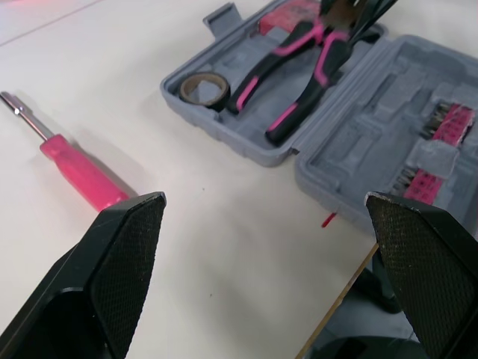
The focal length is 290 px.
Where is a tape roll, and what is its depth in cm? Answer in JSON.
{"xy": [190, 84], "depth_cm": 24.6}
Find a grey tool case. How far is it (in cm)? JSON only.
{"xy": [355, 143], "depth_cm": 21.1}
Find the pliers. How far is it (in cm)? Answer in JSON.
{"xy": [344, 20], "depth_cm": 23.5}
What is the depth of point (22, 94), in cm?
25.3
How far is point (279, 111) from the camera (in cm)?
23.3
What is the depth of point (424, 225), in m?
0.07
